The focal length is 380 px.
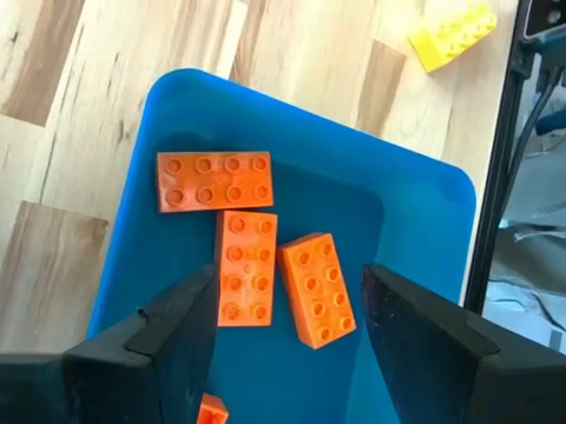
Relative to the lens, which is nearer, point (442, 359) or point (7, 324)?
point (442, 359)

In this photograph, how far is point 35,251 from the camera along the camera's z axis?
0.631 feet

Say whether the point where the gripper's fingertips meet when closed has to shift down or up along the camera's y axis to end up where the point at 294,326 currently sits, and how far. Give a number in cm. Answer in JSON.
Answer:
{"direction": "down", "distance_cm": 5.5}

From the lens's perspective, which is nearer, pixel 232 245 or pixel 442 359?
pixel 442 359

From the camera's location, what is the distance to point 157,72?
0.218 meters

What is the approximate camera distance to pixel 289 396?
0.810 feet

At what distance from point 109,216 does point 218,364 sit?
10.9 centimetres

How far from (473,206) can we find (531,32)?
0.633ft

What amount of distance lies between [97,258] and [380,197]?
0.189 metres

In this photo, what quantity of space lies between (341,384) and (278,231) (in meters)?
0.115

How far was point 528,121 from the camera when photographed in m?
0.315

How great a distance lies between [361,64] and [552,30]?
15.6 cm

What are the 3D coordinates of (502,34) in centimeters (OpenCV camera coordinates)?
(18.5, -15.0, 33.1)

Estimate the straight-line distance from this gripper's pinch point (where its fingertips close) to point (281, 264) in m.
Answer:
0.125

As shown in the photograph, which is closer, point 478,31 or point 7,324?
point 7,324

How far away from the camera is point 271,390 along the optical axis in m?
0.242

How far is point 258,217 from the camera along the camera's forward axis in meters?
0.216

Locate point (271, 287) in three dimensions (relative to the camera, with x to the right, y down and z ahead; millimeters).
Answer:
(-7, 44, 219)

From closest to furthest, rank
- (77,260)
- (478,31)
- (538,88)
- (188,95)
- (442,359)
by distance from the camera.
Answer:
(442,359) < (188,95) < (77,260) < (478,31) < (538,88)

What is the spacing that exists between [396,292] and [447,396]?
0.023m

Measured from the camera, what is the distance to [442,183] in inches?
9.04

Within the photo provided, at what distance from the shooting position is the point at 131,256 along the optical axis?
20.9 cm

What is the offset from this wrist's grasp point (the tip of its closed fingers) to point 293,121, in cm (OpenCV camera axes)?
(0.1, -6.4, 7.9)

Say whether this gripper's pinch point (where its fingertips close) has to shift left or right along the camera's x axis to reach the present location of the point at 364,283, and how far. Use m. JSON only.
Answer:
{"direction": "right", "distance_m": 0.018}

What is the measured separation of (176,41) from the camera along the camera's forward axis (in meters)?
0.223

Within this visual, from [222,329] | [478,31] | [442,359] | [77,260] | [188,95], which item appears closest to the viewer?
[442,359]

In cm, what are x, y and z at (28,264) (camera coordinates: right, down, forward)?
(-13.3, 2.7, 19.1)
